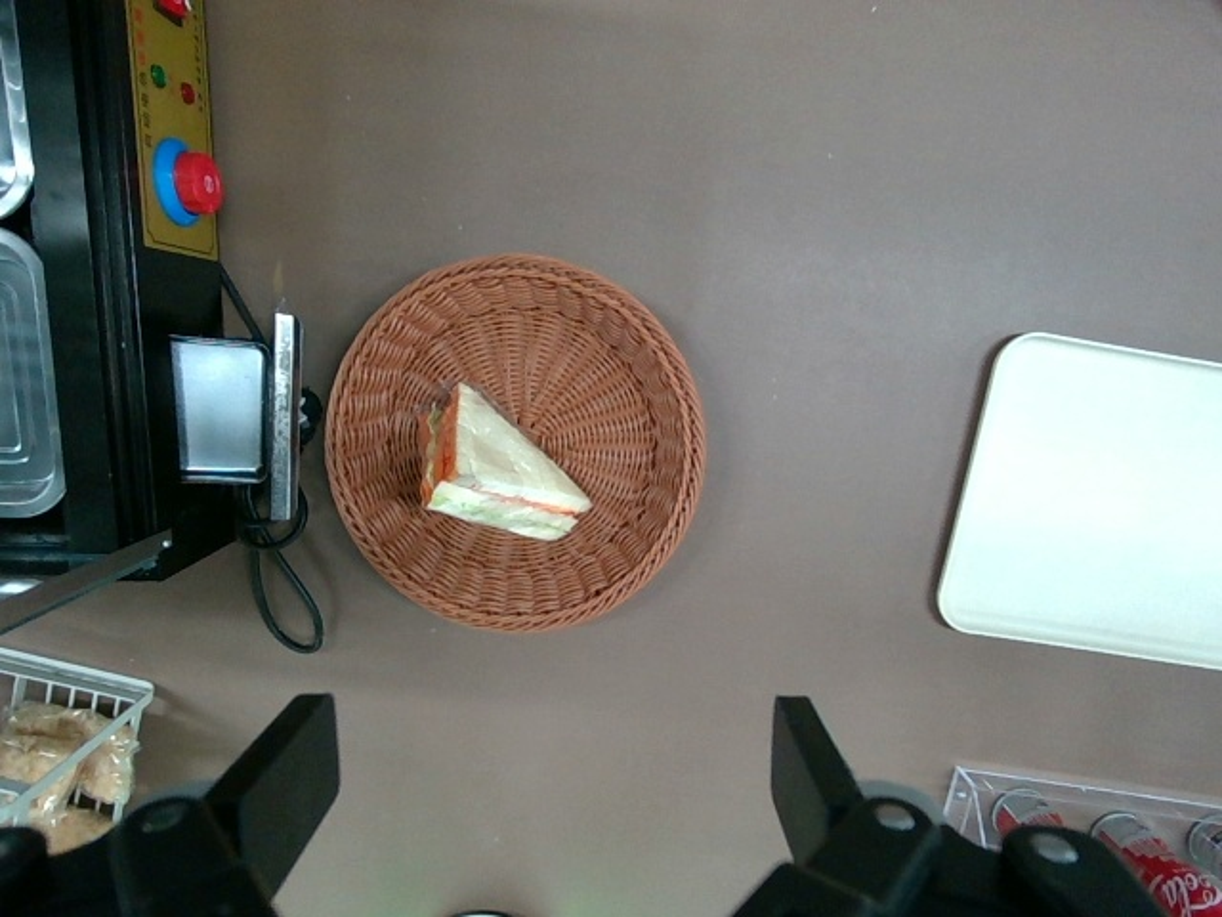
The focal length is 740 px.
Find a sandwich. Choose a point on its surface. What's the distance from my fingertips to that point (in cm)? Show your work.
Where the fingertips would meet: at (561, 705), depth ≈ 16.3 cm
Sandwich: at (495, 469), depth ≈ 52.2 cm
Forward = object depth - fingertip depth = 52.2 - 16.3 = 35.9 cm
Right of the fingertips ≈ -7.3 cm
Down from the fingertips ≈ -5.2 cm
Straight-line distance = √(forward² + right² + down²) = √(35.9² + (-7.3)² + (-5.2)²) = 37.0 cm
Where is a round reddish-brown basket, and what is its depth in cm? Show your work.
Position in the image: (611, 363)
Edges: (325, 443), (705, 443)
Size in pixels = 705 - 325 = 380 px
Real size ≈ 29.1 cm
Depth = focal length · real size / size in pixels = 740 · 29.1 / 380 = 56.7 cm
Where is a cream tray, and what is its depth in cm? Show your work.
Position in the image: (1108, 499)
Edges: (1075, 647), (1120, 347)
Size in pixels = √((1120 - 1075)² + (647 - 347)²) = 303 px
Real size ≈ 26.7 cm
Depth = focal length · real size / size in pixels = 740 · 26.7 / 303 = 65.2 cm
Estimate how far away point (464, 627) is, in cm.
65.2
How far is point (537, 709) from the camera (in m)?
0.667
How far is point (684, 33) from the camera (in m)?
0.571
